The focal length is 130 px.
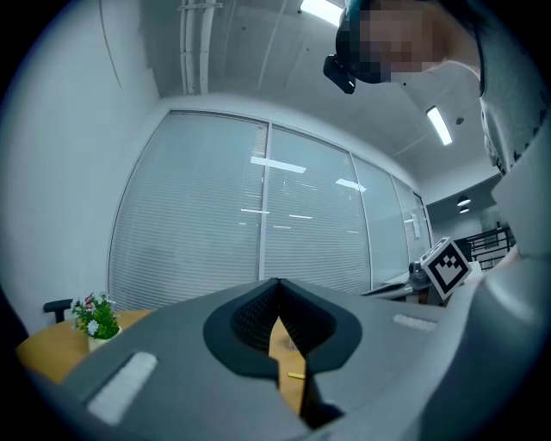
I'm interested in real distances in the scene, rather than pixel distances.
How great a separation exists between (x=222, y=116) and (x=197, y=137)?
350 mm

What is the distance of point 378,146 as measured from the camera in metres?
1.867

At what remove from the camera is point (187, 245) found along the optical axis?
2.255 ft

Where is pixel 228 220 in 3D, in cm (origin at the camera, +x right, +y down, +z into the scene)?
(-30.6, 0.8, 80.7)

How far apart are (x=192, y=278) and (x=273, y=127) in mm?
1437

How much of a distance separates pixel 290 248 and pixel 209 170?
798 millimetres

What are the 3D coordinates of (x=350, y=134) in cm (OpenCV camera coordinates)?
(111.3, -125.8, 158.6)

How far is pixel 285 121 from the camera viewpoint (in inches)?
47.49

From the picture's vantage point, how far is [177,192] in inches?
29.10

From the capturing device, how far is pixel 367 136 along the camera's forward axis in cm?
179.5

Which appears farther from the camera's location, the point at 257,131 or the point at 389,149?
the point at 389,149

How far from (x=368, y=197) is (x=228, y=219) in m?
1.500

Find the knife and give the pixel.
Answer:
[296,375]

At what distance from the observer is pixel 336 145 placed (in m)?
1.343

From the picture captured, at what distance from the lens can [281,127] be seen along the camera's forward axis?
3.810 ft

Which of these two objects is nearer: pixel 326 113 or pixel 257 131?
pixel 257 131

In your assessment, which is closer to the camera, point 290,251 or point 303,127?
point 290,251

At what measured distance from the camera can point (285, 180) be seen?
3.310 feet
